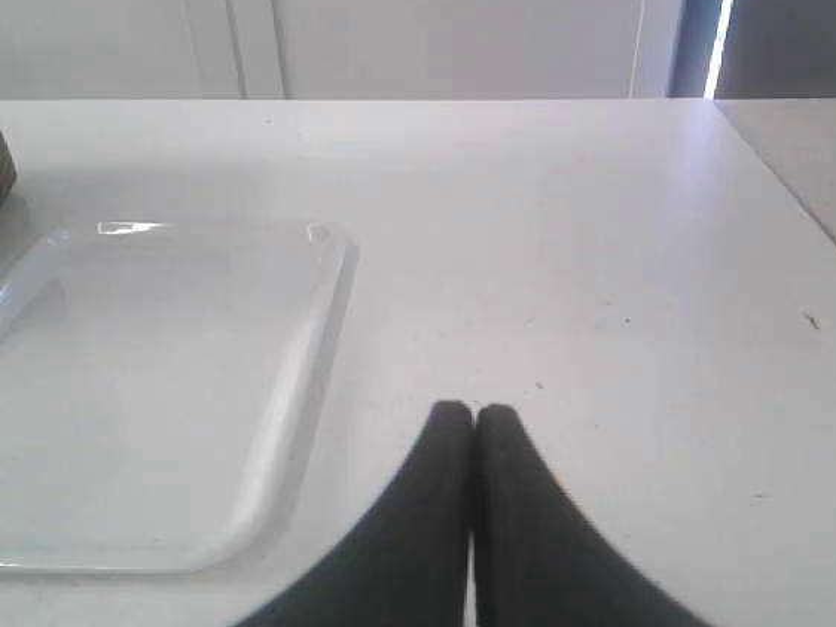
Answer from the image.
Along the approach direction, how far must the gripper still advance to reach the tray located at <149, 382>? 233 mm
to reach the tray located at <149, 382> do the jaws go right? nope
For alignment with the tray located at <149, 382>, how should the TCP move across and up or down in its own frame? left 163 mm, then down 117 mm
